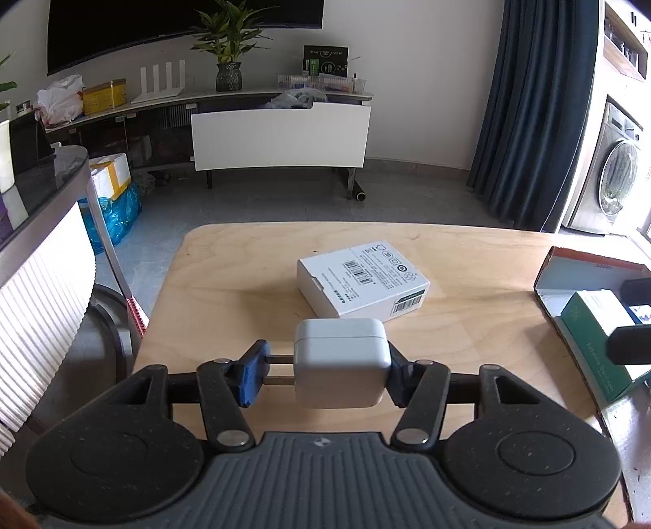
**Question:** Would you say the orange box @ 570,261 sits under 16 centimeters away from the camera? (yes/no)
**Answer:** no

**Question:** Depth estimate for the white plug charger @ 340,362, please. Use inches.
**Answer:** The depth is 4.4 inches.

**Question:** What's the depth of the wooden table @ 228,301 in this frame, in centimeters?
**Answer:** 22.5 centimeters.

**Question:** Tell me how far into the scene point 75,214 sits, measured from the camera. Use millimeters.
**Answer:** Looks like 380 millimeters.

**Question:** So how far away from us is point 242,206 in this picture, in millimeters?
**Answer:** Somewhere near 1133 millimeters.

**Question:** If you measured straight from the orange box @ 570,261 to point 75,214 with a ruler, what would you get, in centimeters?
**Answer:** About 68.9 centimeters, straight-line.

